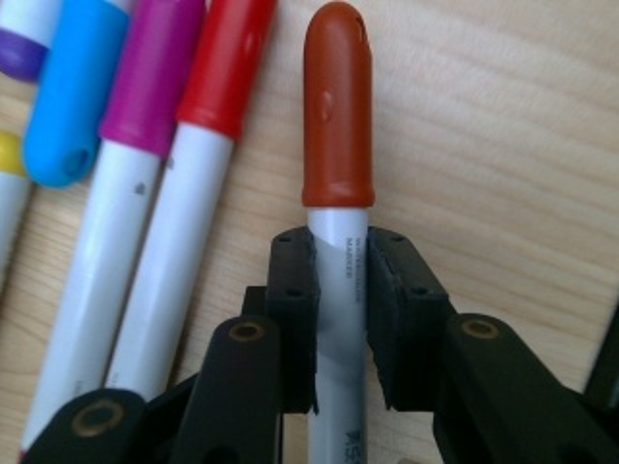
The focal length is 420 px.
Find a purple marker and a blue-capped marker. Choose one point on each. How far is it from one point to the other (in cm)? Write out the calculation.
Purple marker: pixel (24, 24), depth: about 10.3 cm
Blue-capped marker: pixel (60, 142), depth: about 10.2 cm
Offset across the image: about 3.1 cm
Depth offset = 10.3 - 10.2 = 0.1 cm
Total distance = sqrt(offset across the image^2 + depth offset^2) = sqrt(3.1^2 + 0.1^2) = 3.1 cm
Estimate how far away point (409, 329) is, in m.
0.070
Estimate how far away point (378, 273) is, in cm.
8.1
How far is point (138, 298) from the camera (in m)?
0.106
